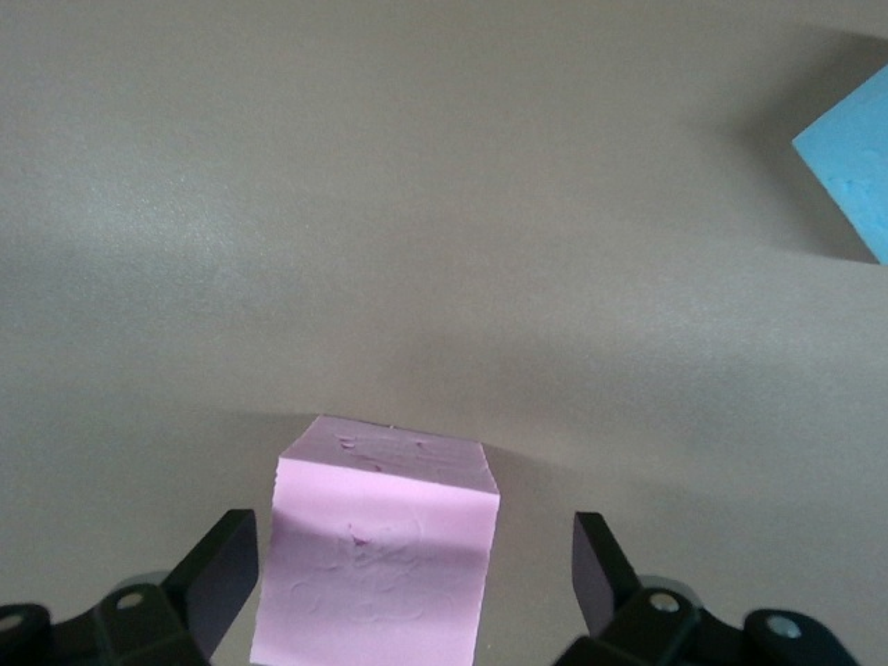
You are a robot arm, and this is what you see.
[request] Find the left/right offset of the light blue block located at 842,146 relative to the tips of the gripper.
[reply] 0.148m right
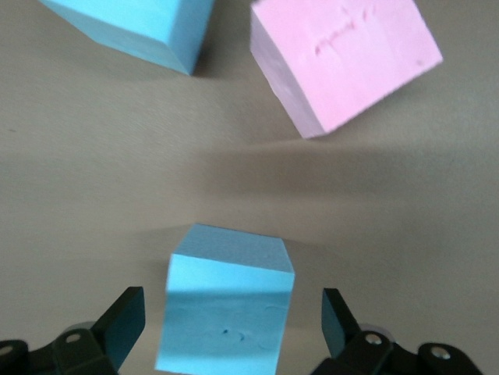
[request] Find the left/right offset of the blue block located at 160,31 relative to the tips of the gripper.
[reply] 0.029m left
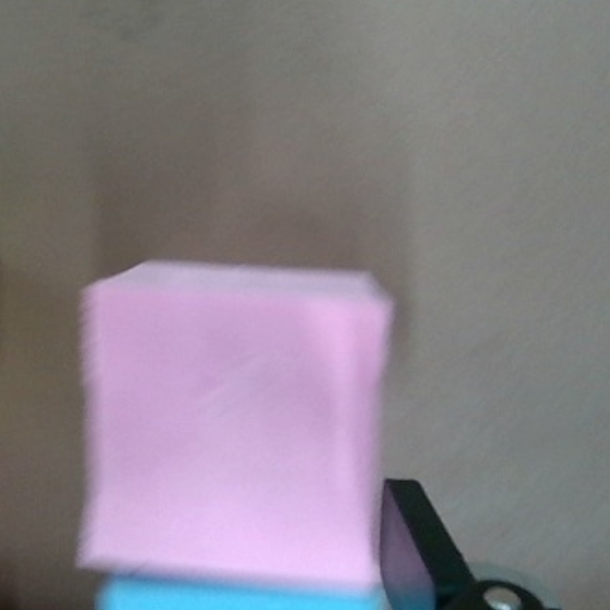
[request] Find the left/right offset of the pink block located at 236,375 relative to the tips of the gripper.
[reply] 0.015m right
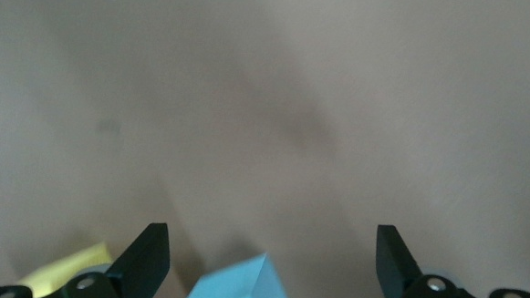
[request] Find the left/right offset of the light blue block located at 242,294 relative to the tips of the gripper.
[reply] 0.023m left
